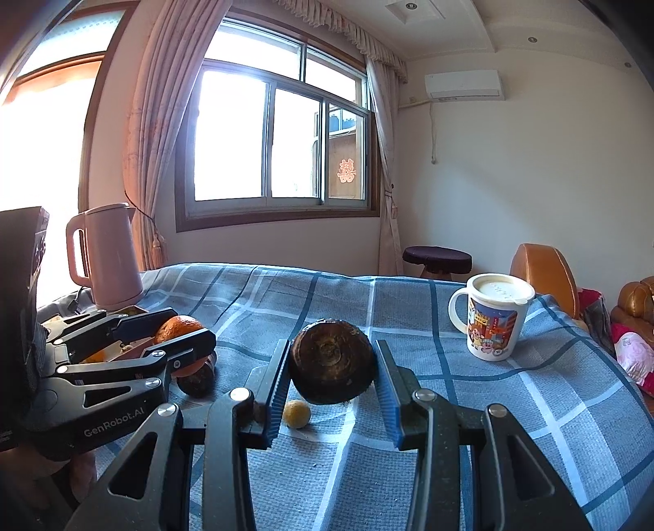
**Point (x=391, y=398) is it farther from camera than point (x=243, y=110)? Return JSON.**
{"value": false}

**How much farther than point (x=270, y=277) is point (x=497, y=128) from the camera, in cm? Return JSON.**
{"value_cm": 113.7}

**Say the depth of point (x=418, y=399). [cm] Return JSON.**
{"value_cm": 7.2}

**What's the distance from my viewpoint to point (x=412, y=402), in cm? Return JSON.**
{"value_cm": 7.1}

